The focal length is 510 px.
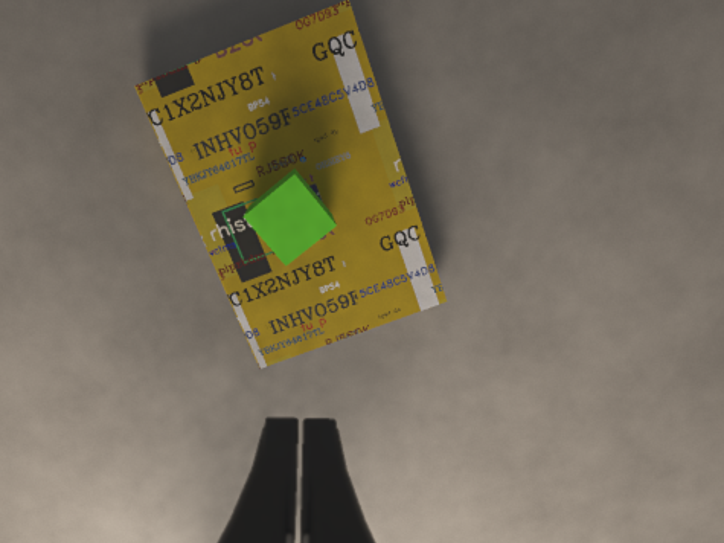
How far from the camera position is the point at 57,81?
268mm

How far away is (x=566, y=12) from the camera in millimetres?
297

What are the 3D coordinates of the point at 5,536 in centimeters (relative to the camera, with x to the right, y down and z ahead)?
(-25.9, 19.1, 34.6)

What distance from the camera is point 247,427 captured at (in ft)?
1.14

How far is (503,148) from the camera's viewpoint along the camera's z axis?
1.033 ft

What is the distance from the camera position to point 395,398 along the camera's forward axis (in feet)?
1.16

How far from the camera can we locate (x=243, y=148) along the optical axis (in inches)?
10.75

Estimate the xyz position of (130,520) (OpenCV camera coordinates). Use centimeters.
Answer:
(-17.0, 18.0, 35.6)

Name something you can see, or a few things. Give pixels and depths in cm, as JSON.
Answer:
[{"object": "block", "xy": [290, 217], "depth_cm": 25.4}, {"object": "book", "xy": [339, 153], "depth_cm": 28.1}]

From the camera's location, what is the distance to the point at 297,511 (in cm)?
37.1

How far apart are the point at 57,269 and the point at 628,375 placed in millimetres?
386

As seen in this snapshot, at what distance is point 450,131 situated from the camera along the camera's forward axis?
0.31 m
